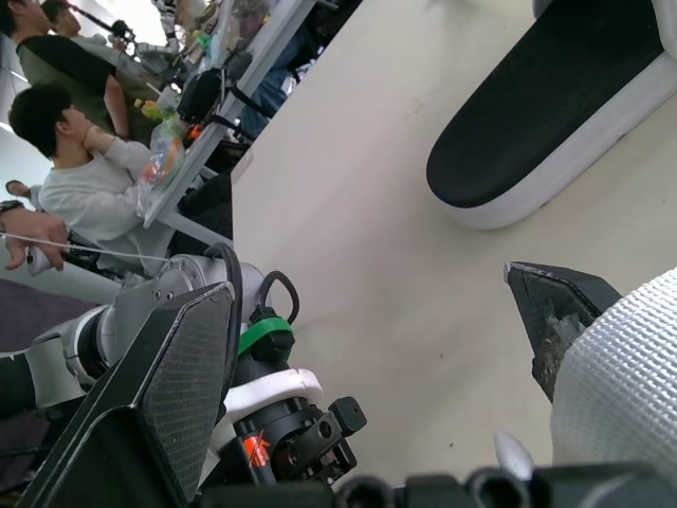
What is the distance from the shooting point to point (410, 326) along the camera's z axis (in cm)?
23.1

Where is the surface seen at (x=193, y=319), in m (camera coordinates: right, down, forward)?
(-0.029, 0.013, 0.080)

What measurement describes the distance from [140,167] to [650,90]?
1339mm

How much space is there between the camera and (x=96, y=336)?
285 millimetres

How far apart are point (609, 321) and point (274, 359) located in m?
0.16

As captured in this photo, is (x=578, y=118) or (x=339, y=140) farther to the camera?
(x=339, y=140)

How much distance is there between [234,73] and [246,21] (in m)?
0.16

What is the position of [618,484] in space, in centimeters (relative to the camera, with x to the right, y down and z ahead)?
(3.3, 2.7, 4.8)

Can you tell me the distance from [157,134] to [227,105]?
10.63 inches

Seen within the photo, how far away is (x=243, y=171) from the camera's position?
0.61 m

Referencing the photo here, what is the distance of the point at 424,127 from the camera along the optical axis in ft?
1.02

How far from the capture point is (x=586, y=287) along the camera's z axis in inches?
2.88

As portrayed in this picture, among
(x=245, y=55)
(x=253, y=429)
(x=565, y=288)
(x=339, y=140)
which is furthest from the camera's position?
(x=245, y=55)

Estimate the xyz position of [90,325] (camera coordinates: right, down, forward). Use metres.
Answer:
(-0.182, 0.051, 0.298)

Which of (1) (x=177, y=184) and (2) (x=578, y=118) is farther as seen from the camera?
(1) (x=177, y=184)

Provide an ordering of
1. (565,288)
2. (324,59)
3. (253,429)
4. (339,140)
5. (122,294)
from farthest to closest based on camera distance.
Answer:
(324,59)
(339,140)
(122,294)
(253,429)
(565,288)

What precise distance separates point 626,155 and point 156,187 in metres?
1.20

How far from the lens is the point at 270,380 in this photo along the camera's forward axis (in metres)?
0.18

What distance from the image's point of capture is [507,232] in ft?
0.70

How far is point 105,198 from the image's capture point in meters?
1.23

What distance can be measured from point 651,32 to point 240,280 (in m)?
0.22

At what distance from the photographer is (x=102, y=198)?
122.8cm

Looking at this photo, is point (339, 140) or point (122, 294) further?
point (339, 140)
